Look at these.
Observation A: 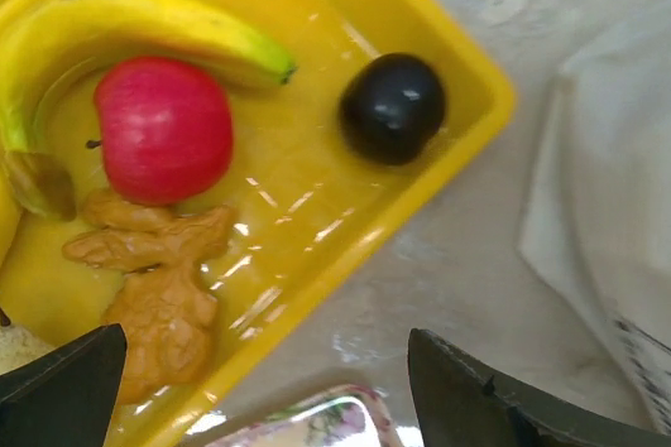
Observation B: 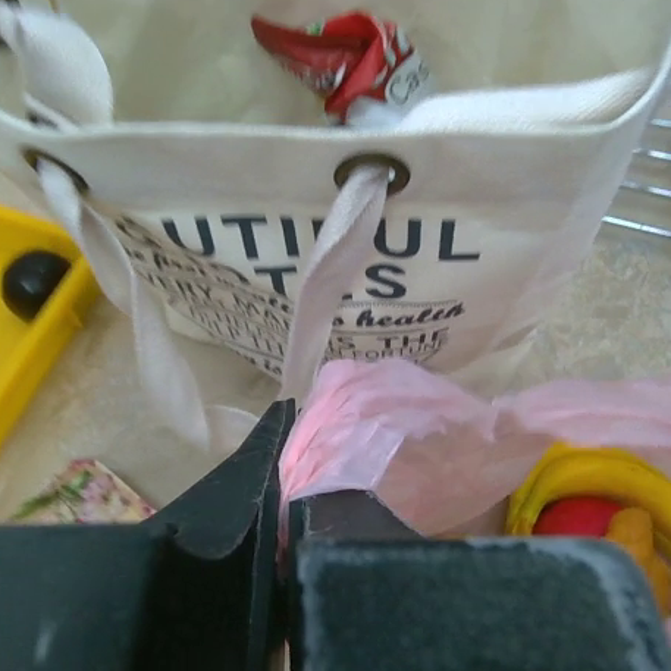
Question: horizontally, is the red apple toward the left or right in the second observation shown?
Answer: Right

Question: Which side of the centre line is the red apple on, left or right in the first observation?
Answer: Left

